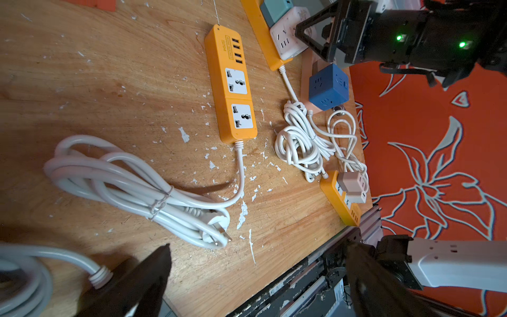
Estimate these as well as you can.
Prompt: whats the distance gripper tips -> the white adapter block at (x=289, y=45)
Use inches. Roughly is fine.
Response: 12

